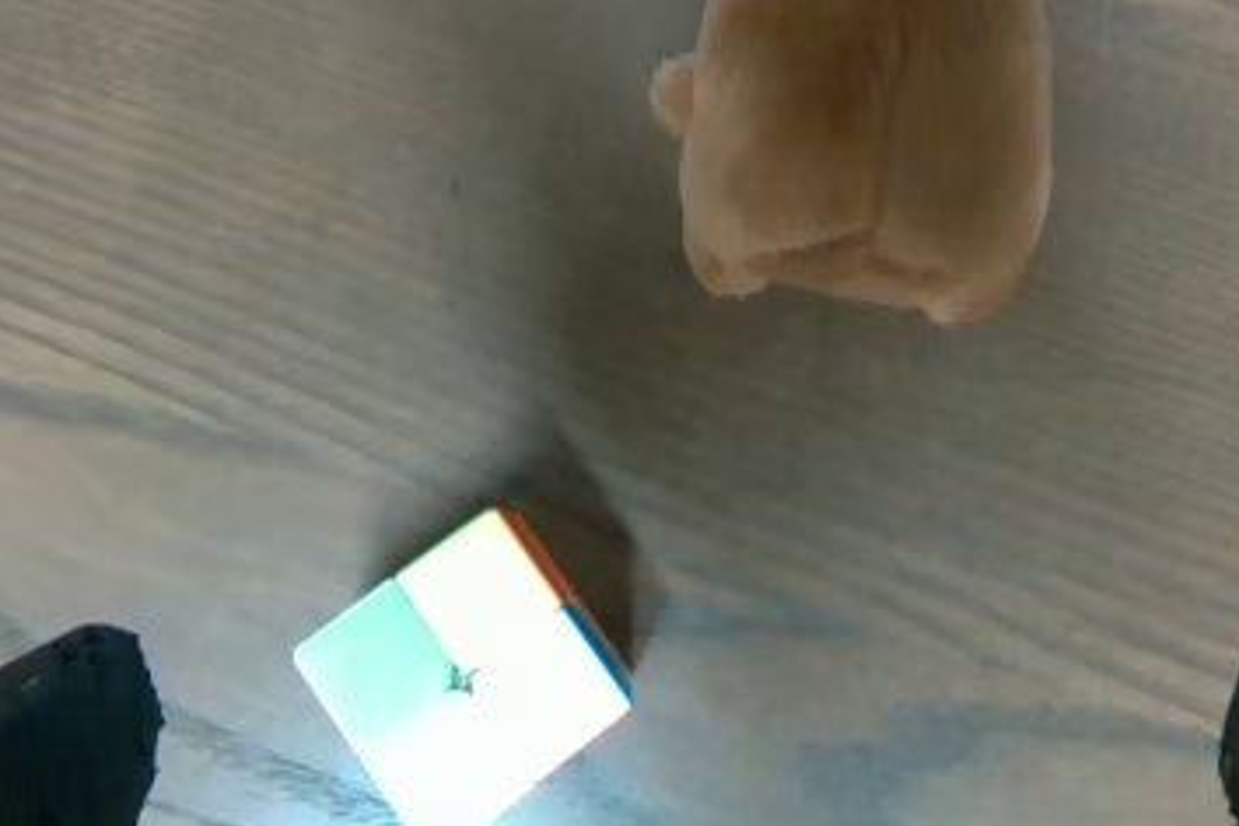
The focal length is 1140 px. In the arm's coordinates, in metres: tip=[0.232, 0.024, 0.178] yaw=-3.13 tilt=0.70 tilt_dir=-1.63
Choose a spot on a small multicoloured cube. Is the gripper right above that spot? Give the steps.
Small multicoloured cube: at (467, 673)
Going straight down, the gripper lands at: (621, 609)
Offset right in the picture: about -0.031 m
Offset up in the picture: about -0.011 m
Picture right, in the arm's axes = (cos(yaw), sin(yaw)) = (cos(-3.13), sin(-3.13)) = (-1.000, -0.012)
Picture up, in the arm's axes = (-sin(yaw), cos(yaw)) = (0.012, -1.000)
Move = offset right * picture right + offset up * picture up = -0.031 * (-1.000, -0.012) + (-0.011) * (0.012, -1.000) = (0.031, 0.011) m
New position = tip + move = (0.232, 0.024) + (0.031, 0.011) = (0.263, 0.035) m
Length of the move = sqrt(0.031^2 + 0.011^2) = 0.033 m
Lined up (within 0.02 m)? 0.033 >= 0.02, so no
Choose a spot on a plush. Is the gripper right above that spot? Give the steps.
Plush: at (855, 99)
Going straight down, the gripper lands at: (621, 609)
Offset right in the picture: about 0.044 m
Offset up in the picture: about 0.102 m
Picture right, in the arm's axes = (cos(yaw), sin(yaw)) = (cos(-3.13), sin(-3.13)) = (-1.000, -0.012)
Picture up, in the arm's axes = (-sin(yaw), cos(yaw)) = (0.012, -1.000)
Move = offset right * picture right + offset up * picture up = 0.044 * (-1.000, -0.012) + 0.102 * (0.012, -1.000) = (-0.043, -0.103) m
New position = tip + move = (0.232, 0.024) + (-0.043, -0.103) = (0.189, -0.079) m
Length of the move = sqrt((-0.043)^2 + (-0.103)^2) = 0.112 m
Lined up (within 0.02 m)? 0.112 >= 0.02, so no
